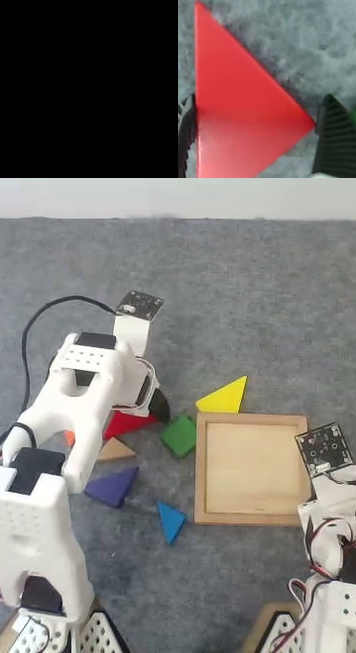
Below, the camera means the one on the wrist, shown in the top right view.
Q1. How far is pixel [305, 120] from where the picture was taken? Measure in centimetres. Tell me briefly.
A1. The distance between the lens and pixel [305, 120] is 11.6cm.

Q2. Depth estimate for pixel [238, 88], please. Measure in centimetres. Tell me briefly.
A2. Pixel [238, 88] lies at roughly 10.8cm from the camera.

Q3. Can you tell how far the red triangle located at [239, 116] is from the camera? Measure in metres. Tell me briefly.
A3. The z-distance from the camera to the red triangle located at [239, 116] is 0.112m.

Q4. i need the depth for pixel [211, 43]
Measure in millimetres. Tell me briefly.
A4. From the viewpoint of this photo, pixel [211, 43] is 100mm away.

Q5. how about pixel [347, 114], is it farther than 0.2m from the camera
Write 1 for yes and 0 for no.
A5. 0

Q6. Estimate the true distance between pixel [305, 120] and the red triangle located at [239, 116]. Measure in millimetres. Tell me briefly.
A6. Pixel [305, 120] and the red triangle located at [239, 116] are 26mm apart.

